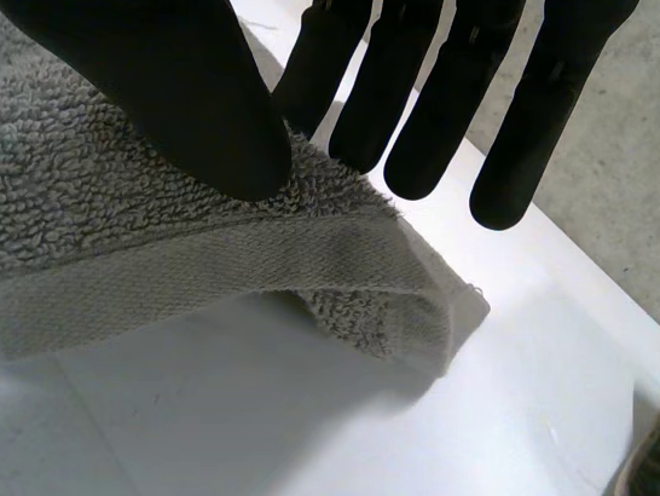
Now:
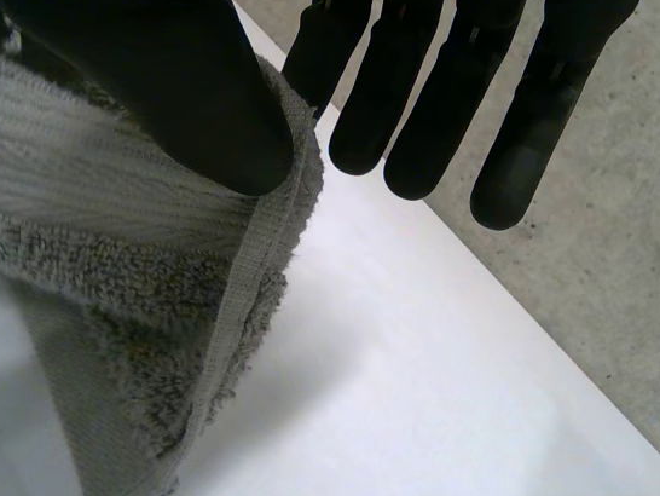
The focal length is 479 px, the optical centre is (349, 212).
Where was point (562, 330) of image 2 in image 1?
[577, 226]
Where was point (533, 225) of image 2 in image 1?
hidden
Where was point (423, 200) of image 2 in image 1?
hidden
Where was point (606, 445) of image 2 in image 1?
[607, 318]
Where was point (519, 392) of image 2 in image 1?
[505, 253]
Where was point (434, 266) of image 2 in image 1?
hidden
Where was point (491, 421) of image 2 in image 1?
[463, 262]
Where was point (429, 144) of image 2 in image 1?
moved
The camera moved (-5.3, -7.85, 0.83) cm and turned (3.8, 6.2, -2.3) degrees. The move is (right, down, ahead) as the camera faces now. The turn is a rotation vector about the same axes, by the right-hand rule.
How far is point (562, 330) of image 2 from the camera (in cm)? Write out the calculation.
In image 1: (577, 226)
Lens distortion: small
Corrected for the turn = (577, 226) rotated by (-3.8, -6.2, 2.3) degrees = (516, 264)
Shift in y = 264 - 330 = -66 px
Pixels from centre = 264 - 212 = 52 px
Depth = (focal length * move down - pixels from centre * move ahead) / shift = (479 * (-7.85) - 52 * 0.83) / (-66) = (-3760.15 - 43.16) / (-66) = -3803.31 / (-66) = 57.6 cm
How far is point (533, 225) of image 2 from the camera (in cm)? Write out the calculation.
In image 1: hidden, so can't triangulate
Depth by eye ≈ 57.5 cm
